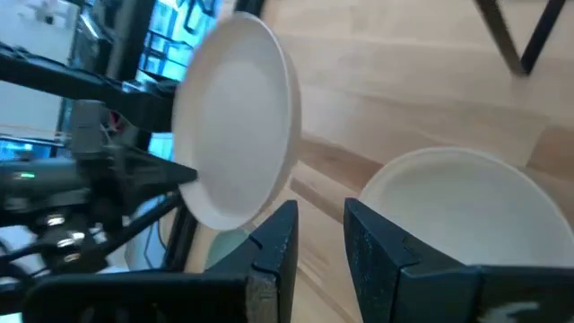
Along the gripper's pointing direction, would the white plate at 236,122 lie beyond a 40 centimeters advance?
no

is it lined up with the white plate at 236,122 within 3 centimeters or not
no

